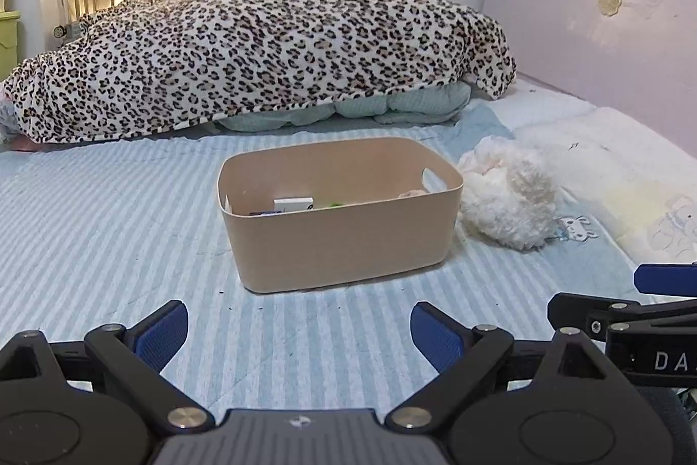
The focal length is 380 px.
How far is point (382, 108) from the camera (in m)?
0.97
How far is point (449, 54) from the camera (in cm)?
84.1
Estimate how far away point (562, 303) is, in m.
0.14
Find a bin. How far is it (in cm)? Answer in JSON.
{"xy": [341, 234], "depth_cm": 40.5}
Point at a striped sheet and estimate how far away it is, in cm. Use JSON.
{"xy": [70, 239], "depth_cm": 53.7}
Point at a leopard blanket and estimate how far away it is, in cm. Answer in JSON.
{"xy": [259, 50], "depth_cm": 83.0}
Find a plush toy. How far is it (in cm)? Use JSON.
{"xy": [507, 201], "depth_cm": 47.8}
